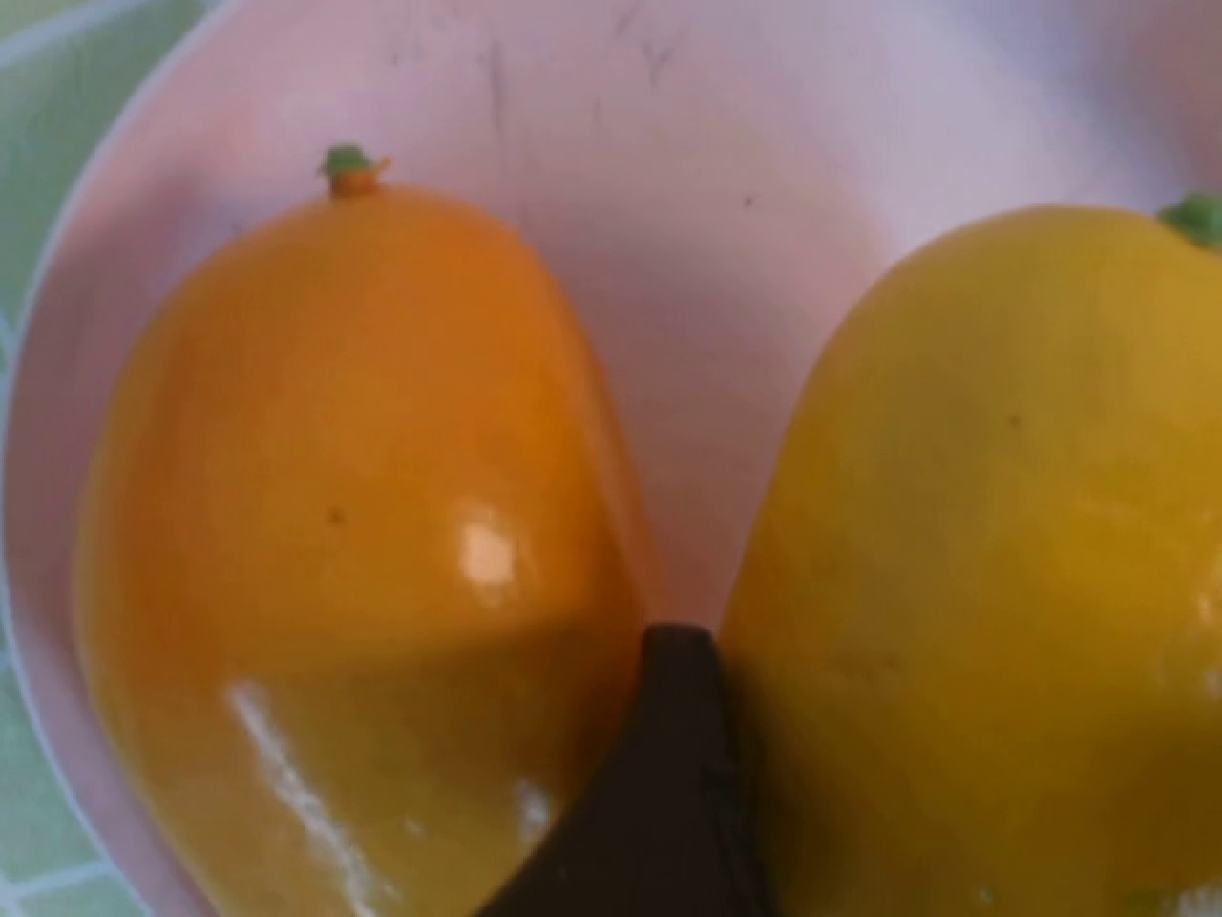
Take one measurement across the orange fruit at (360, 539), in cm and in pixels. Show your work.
Actual span ≈ 5.8 cm
Opposite edges: (79, 539), (632, 539)
Span in the image = 632 - 79 = 553 px
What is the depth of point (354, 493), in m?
0.104
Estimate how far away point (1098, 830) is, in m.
0.085
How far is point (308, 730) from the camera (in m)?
0.107
